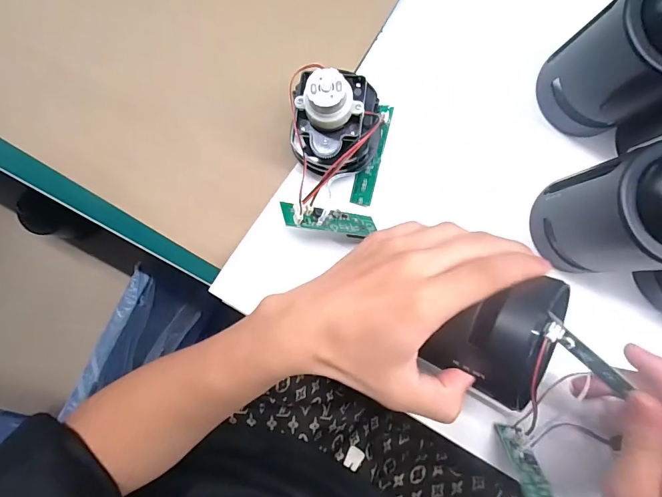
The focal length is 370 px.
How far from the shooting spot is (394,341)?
19.1 cm

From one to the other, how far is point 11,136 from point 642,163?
1.413 feet

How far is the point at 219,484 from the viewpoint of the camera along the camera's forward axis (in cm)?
31.7

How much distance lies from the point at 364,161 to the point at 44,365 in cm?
81.8

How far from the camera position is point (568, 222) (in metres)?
0.264

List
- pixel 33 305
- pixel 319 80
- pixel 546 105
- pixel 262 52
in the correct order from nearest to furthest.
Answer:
pixel 319 80 → pixel 546 105 → pixel 262 52 → pixel 33 305

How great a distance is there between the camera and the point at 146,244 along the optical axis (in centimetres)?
29.0

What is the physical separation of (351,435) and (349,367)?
230mm

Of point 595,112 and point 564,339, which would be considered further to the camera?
point 595,112

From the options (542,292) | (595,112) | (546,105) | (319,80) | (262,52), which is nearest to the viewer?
(542,292)

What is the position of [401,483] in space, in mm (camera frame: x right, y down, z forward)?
(69, 231, 368)

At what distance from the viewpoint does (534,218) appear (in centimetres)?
29.9

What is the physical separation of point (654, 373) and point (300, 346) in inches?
7.23

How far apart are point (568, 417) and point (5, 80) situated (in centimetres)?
51.5

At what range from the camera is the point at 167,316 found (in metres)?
0.556

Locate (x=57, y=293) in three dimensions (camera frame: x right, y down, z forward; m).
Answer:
(-0.543, 0.089, 0.741)

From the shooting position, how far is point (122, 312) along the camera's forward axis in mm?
463

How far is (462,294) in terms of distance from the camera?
191 mm

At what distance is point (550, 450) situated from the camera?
302mm

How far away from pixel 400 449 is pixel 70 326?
726 mm

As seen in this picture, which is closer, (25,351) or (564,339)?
(564,339)

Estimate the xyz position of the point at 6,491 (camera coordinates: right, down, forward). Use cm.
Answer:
(-17.5, 13.1, 20.1)

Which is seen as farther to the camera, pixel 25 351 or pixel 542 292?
pixel 25 351
